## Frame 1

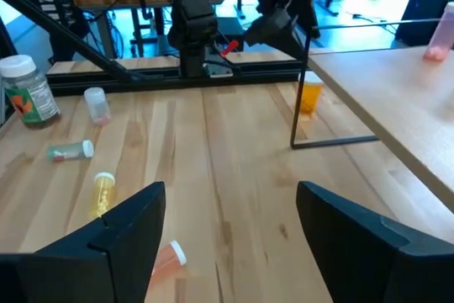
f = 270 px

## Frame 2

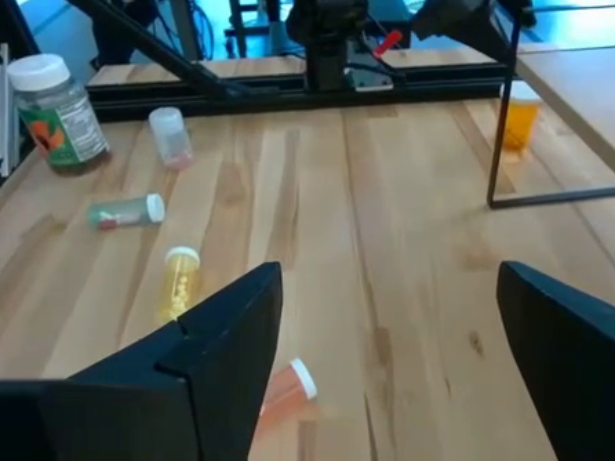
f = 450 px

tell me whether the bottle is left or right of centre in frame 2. Left
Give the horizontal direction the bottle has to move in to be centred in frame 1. Right
